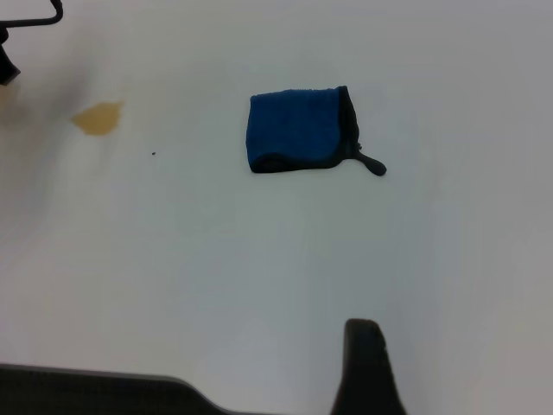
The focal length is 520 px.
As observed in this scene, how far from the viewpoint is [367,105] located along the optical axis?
624 mm

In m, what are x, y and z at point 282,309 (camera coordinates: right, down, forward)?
(0.011, 0.092, 0.499)

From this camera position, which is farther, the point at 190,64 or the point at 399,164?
the point at 190,64

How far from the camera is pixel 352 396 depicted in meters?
0.091

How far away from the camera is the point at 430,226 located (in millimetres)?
535

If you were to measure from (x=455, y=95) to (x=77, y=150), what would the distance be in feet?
1.466

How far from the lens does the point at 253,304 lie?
1.648ft

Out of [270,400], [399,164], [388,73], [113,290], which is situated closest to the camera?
[270,400]

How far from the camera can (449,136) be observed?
594 mm

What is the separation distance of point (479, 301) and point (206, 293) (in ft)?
0.847

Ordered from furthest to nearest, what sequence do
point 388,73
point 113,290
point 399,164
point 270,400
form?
point 388,73 > point 399,164 > point 113,290 > point 270,400

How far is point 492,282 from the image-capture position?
502 millimetres

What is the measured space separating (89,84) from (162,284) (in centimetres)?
29.8

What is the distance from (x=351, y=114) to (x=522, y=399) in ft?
1.099

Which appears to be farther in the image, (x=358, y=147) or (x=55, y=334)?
(x=358, y=147)

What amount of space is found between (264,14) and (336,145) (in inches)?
9.97

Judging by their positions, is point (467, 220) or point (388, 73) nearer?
point (467, 220)

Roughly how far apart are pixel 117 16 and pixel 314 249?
44.4 cm

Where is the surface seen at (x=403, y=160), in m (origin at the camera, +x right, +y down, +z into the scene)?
(0.145, -0.057, 0.580)

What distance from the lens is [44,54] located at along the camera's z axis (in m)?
0.695

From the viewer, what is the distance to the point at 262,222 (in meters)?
0.548

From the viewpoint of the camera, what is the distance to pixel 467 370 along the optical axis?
1.516ft

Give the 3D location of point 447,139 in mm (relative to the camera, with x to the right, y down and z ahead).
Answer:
(196, -81, 592)
